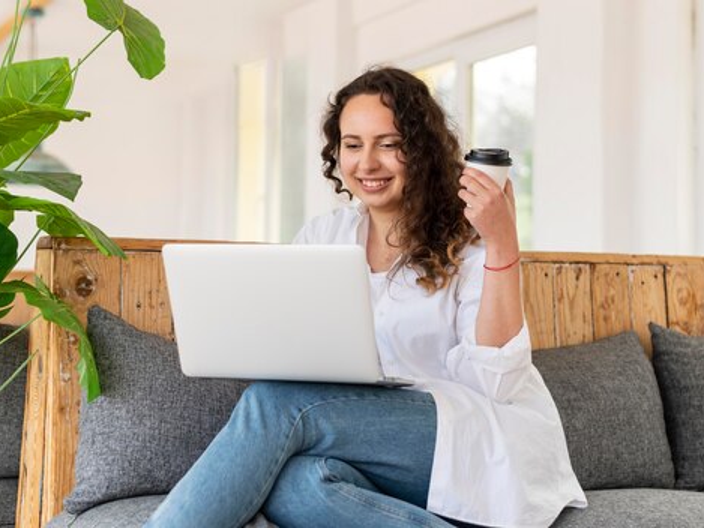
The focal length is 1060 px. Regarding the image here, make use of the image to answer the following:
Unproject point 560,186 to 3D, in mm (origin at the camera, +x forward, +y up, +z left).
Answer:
(4420, 323, -872)

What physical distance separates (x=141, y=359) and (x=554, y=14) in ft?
10.1

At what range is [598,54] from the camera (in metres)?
4.20

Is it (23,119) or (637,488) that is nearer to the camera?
(23,119)

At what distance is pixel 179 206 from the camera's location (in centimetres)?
803

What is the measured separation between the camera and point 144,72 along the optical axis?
1.96 meters

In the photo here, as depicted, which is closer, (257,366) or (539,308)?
(257,366)

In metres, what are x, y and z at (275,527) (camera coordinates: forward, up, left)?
(1.63, -0.41, 0.12)

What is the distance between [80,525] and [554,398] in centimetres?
98

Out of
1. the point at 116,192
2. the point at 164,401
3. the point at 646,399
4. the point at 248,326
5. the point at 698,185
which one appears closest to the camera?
the point at 248,326

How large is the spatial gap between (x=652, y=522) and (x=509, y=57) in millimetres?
3523

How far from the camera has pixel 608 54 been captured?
13.7ft

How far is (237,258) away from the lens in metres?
1.56

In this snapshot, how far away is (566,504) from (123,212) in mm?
6495

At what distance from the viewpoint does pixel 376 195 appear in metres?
2.07

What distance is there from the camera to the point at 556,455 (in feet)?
5.85

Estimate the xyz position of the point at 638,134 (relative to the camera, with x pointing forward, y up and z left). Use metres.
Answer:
(4.22, 0.52, -1.14)

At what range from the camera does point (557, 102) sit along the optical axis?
14.6 feet

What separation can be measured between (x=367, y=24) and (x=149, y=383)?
14.8ft

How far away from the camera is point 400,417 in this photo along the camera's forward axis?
5.47 feet

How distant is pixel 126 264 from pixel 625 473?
111 centimetres

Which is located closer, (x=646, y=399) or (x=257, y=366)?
(x=257, y=366)

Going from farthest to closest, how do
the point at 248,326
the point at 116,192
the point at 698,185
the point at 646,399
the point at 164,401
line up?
the point at 116,192 → the point at 698,185 → the point at 646,399 → the point at 164,401 → the point at 248,326
